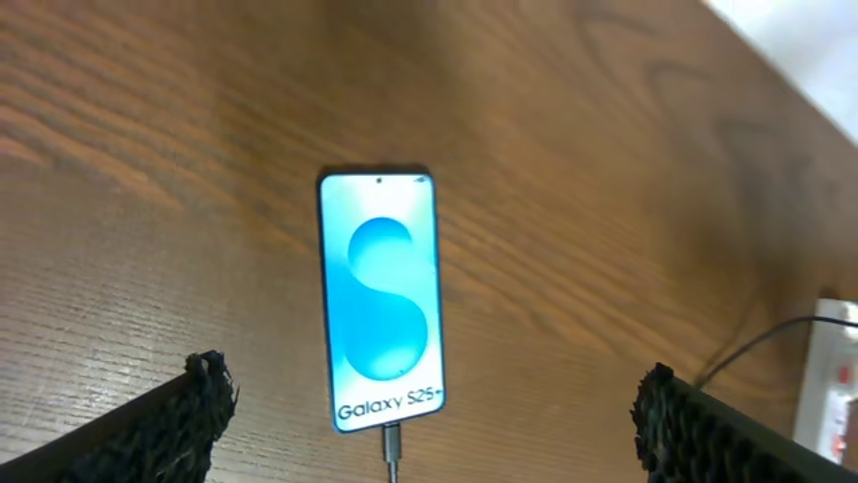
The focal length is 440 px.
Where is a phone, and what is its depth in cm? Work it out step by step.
Pixel: (377, 205)
Edges: (374, 172), (389, 421)
Span in pixels = √((389 - 374)² + (421 - 172)²) = 249 px
Real span ≈ 15.5 cm
Depth = focal length × real span / span in pixels = 440 × 15.5 / 249 = 27.4 cm
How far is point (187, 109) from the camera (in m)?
0.23
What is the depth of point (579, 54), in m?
0.35
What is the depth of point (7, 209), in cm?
20.0
